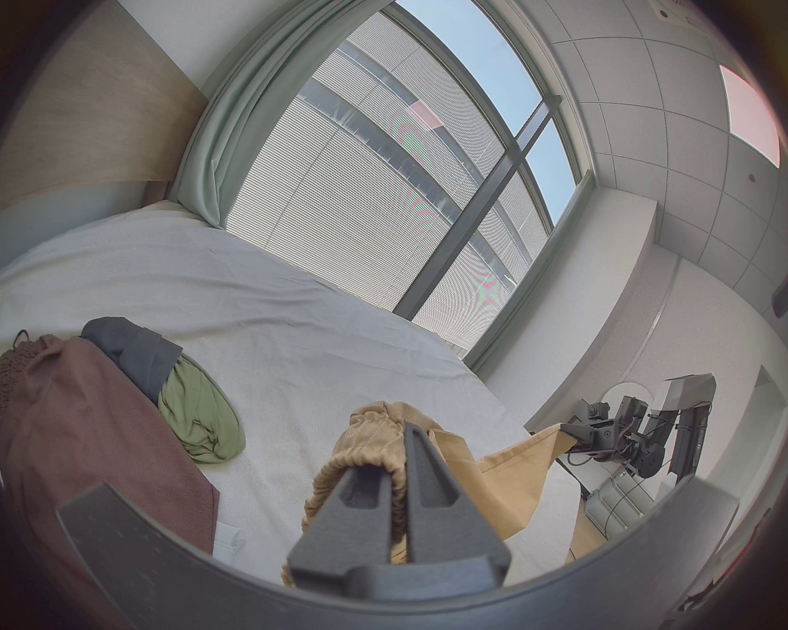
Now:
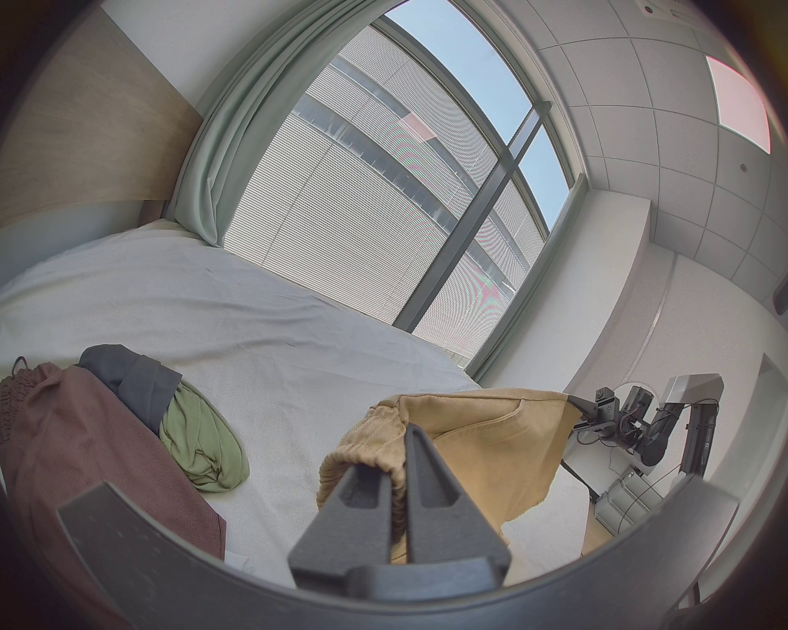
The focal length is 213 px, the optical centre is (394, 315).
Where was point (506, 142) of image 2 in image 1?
[514, 134]
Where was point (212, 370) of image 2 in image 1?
[213, 345]
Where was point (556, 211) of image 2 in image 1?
[562, 206]
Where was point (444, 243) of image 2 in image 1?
[447, 232]
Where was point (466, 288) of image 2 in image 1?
[468, 279]
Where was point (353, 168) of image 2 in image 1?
[358, 154]
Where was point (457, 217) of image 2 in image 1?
[461, 207]
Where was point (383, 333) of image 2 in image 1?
[383, 319]
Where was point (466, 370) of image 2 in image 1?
[464, 361]
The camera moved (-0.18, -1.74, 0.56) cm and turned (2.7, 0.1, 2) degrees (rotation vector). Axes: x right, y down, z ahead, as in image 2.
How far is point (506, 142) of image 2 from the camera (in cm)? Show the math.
Match in image 1: (514, 134)
Lens distortion: too large to triangulate
Estimated depth ~ 133.9 cm
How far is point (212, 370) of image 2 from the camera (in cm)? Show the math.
Match in image 1: (213, 345)
Lens distortion: too large to triangulate
Estimated depth ~ 29.9 cm
